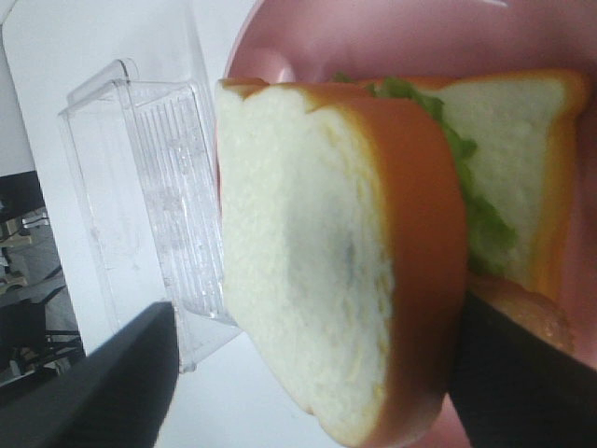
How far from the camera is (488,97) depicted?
0.447ft

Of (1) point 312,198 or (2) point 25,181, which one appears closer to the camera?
(1) point 312,198

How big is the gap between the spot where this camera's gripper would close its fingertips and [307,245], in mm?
21

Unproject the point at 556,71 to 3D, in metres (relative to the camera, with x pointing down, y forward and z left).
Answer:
(-0.036, 0.126, -0.069)

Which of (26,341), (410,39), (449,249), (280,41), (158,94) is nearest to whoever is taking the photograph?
(449,249)

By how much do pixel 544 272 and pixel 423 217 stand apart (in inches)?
2.62

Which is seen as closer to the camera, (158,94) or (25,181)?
(158,94)

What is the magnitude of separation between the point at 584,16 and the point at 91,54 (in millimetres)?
380

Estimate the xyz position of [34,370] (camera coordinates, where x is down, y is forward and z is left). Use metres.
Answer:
(0.705, 2.036, 1.144)

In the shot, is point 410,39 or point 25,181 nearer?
point 410,39

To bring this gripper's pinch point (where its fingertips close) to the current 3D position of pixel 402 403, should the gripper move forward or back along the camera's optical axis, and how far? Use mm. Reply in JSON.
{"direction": "back", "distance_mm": 18}

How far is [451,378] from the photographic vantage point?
0.110 metres

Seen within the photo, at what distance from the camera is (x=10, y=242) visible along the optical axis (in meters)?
3.104

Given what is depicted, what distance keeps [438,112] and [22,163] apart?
645 millimetres

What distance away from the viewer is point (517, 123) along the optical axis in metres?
0.132

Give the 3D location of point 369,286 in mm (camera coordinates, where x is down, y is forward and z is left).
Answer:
(17, 101, -15)

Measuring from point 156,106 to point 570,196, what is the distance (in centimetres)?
27.2

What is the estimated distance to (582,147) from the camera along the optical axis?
0.444ft

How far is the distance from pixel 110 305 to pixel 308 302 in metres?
0.308

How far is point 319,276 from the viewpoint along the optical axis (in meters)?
0.118

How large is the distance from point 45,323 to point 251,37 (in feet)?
8.188

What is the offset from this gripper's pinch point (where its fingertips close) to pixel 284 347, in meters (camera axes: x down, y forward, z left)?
(0.011, 0.021, 0.004)

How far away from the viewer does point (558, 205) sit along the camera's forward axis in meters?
0.134

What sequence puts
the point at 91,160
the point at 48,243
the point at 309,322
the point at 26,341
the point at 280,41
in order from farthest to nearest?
the point at 48,243 > the point at 26,341 > the point at 91,160 > the point at 280,41 > the point at 309,322

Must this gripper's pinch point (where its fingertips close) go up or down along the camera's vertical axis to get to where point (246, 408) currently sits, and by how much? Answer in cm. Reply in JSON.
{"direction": "down", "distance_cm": 11.8}

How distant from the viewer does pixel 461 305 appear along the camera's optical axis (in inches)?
4.15

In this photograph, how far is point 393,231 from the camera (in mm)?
94
